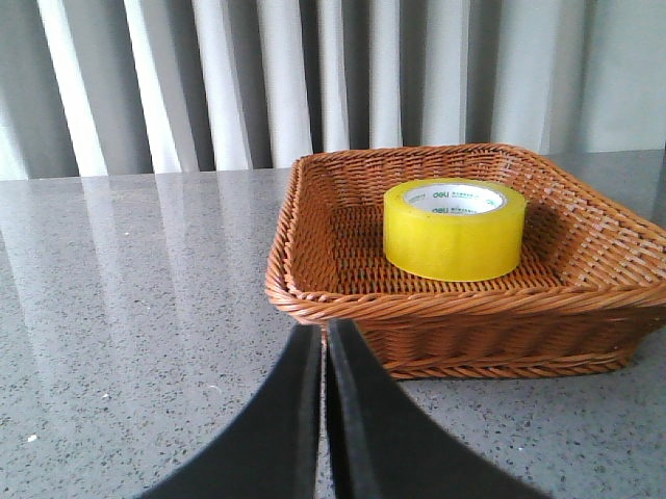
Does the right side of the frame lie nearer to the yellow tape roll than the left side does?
yes

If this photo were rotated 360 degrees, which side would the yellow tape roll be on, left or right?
right

